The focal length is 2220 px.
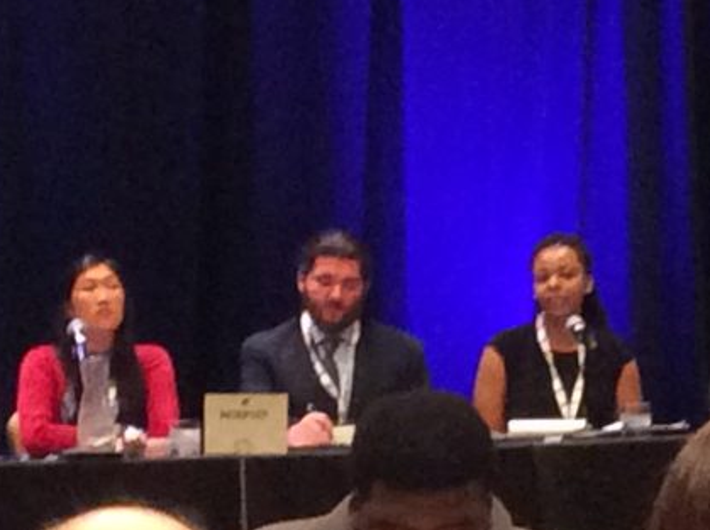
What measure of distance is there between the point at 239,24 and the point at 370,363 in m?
2.12

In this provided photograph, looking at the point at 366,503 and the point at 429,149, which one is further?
the point at 429,149

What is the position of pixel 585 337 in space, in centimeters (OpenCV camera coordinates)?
(77, 24, 735)

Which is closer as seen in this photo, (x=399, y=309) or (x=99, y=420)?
(x=99, y=420)

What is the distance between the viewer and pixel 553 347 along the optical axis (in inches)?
291

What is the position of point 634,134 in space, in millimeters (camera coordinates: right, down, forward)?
(1065, -497, 8415)

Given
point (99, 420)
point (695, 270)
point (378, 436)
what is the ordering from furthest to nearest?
point (695, 270) > point (99, 420) > point (378, 436)

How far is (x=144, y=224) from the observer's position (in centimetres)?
858

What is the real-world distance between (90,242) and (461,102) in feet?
5.11

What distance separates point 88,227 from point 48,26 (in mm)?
787

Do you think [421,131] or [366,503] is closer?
[366,503]

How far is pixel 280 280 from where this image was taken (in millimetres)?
8607

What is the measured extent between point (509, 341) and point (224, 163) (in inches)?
68.4

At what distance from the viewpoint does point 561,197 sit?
28.6 feet

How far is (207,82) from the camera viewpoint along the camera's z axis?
864cm

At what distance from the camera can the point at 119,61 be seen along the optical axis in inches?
338

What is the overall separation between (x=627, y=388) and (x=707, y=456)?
534cm

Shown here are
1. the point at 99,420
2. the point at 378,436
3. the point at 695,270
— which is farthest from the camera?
the point at 695,270

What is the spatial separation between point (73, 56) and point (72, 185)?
49 cm

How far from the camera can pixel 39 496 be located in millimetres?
5991

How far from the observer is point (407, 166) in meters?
8.75

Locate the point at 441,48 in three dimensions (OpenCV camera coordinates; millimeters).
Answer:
(342, -859, 8777)

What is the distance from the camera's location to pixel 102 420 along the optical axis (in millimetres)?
6570
